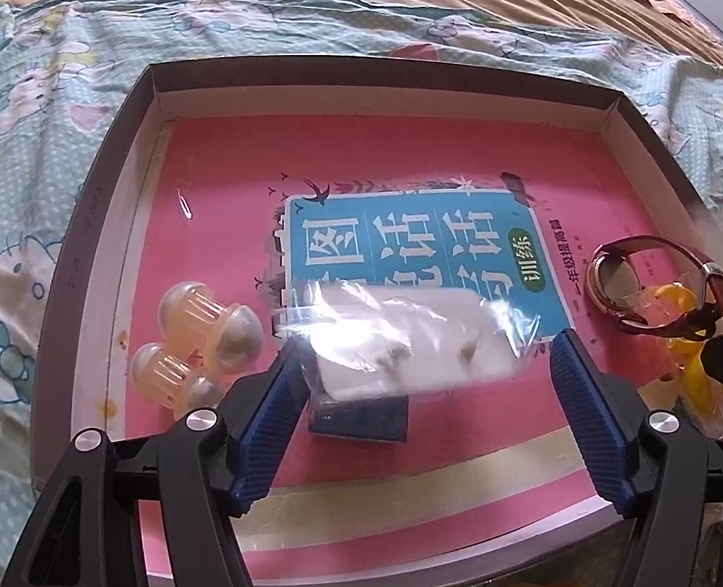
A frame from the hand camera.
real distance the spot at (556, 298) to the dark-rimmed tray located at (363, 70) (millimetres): 155
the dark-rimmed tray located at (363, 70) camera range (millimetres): 204
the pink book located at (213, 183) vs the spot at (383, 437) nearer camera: spot at (383, 437)
